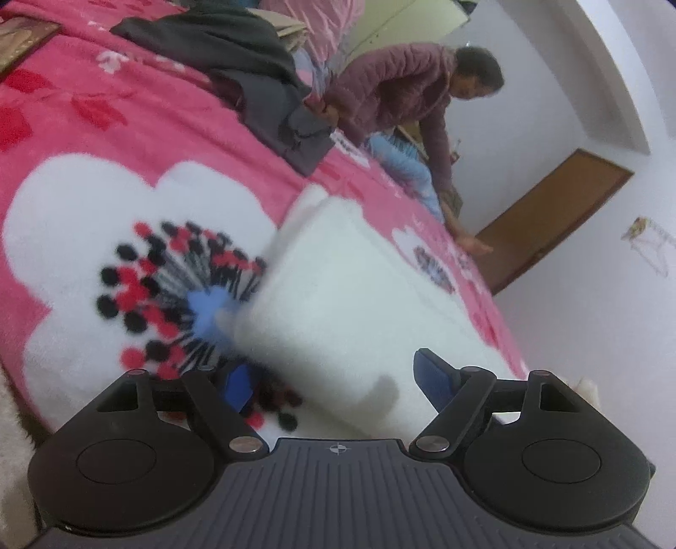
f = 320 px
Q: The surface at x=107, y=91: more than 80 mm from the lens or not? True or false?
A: true
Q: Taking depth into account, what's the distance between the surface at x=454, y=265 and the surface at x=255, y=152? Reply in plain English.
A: Measured in 3D, the distance from the surface at x=454, y=265 to the surface at x=255, y=152 is 664 mm.
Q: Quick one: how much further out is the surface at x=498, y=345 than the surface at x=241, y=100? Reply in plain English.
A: Along the optical axis, the surface at x=498, y=345 is offset behind the surface at x=241, y=100 by 327 mm.
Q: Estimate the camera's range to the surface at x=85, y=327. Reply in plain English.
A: Along the camera's viewing axis, the surface at x=85, y=327 is 87 mm out.
